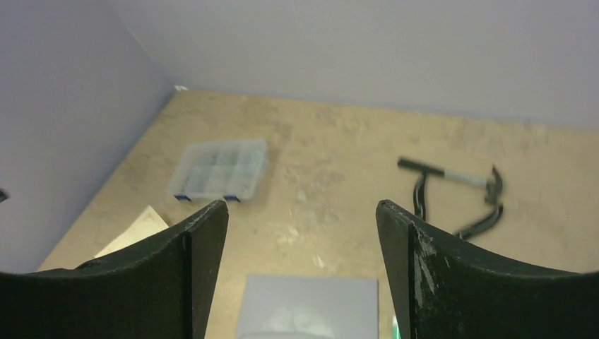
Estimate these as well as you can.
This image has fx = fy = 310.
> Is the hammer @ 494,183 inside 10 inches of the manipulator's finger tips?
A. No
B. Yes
A
